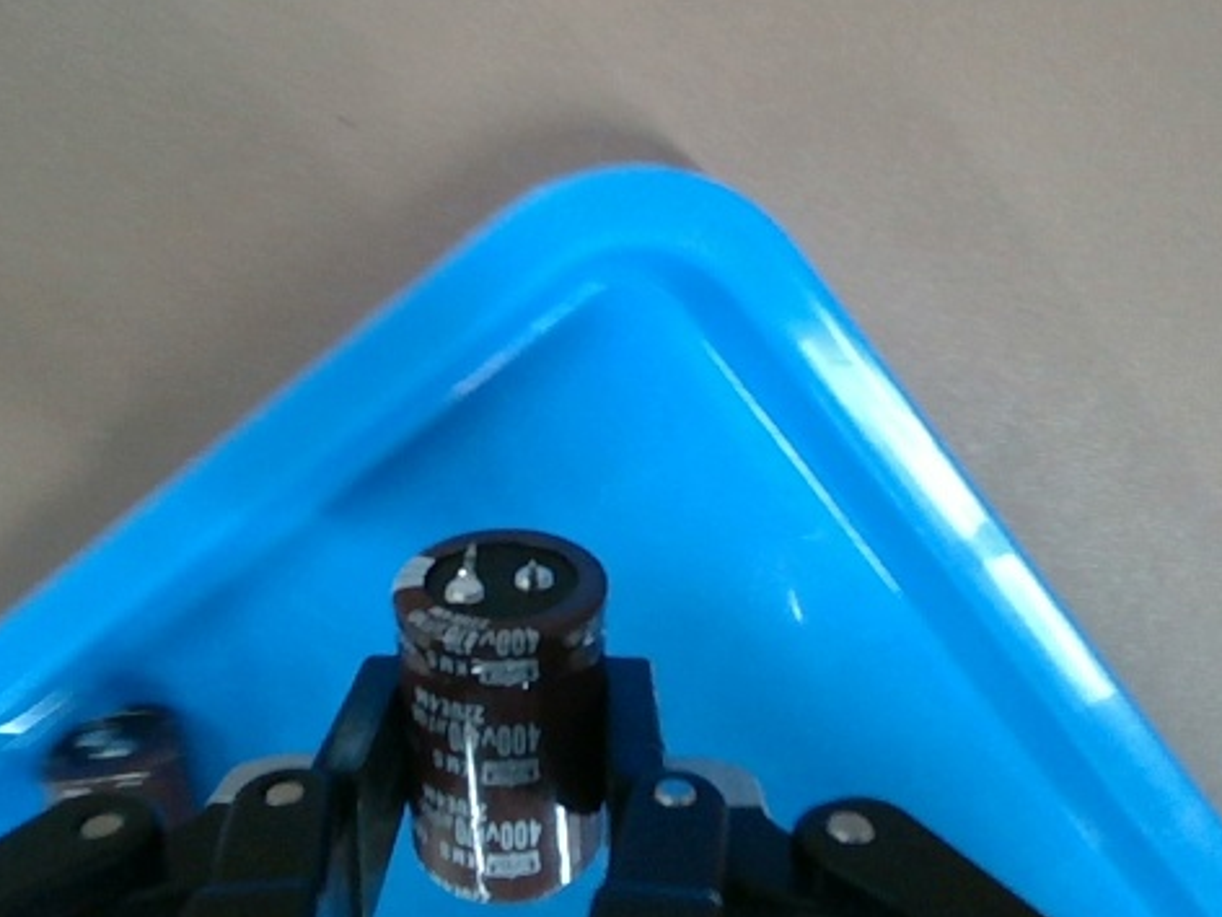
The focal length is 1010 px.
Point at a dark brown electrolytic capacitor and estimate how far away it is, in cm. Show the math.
Location: (495, 711)
Edges: (500, 532), (500, 902)
Span in the image = 902 − 532 = 370 px
Real span ≈ 5.0 cm
Distance from the camera = focal length × real span ÷ span in the image = 1010 × 5.0 ÷ 370 = 13.6 cm
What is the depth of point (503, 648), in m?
0.125
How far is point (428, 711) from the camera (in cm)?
13.2
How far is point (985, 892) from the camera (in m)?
0.099
